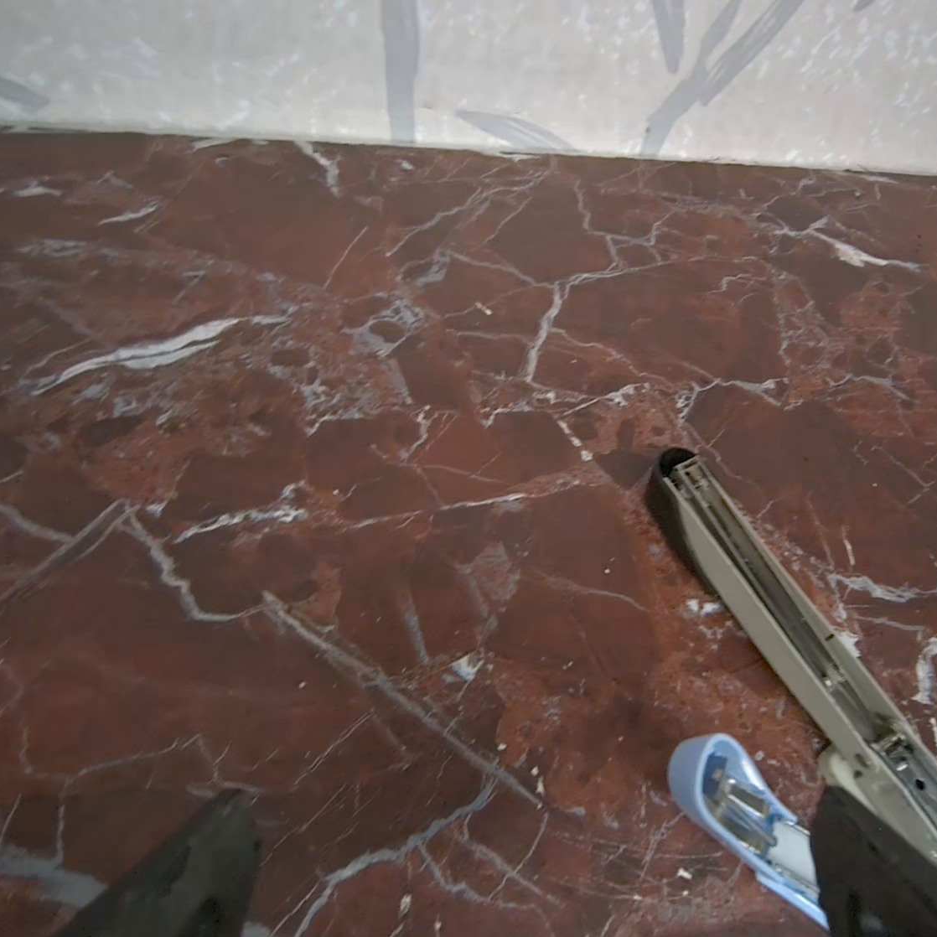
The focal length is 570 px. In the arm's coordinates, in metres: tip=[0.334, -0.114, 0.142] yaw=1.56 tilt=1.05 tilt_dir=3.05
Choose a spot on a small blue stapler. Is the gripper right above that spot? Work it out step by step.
Small blue stapler: pixel (721, 793)
Spot straight below the gripper: (478, 862)
Offset right in the picture ≈ 0.078 m
Offset up in the picture ≈ 0.017 m
Picture right, in the arm's axes = (cos(yaw), sin(yaw)) = (cos(1.56), sin(1.56)) = (0.011, 1.000)
Picture up, in the arm's axes = (-sin(yaw), cos(yaw)) = (-1.000, 0.011)
Move = offset right × picture right + offset up × picture up = 0.078 × (0.011, 1.000) + 0.017 × (-1.000, 0.011) = (-0.016, 0.078) m
Goal = tip + move = (0.334, -0.114) + (-0.016, 0.078) = (0.318, -0.036) m
Distance to move = √((-0.016)² + 0.078²) = 0.080 m
Lined up (within 0.02 m)? 0.080 ≥ 0.02, so no
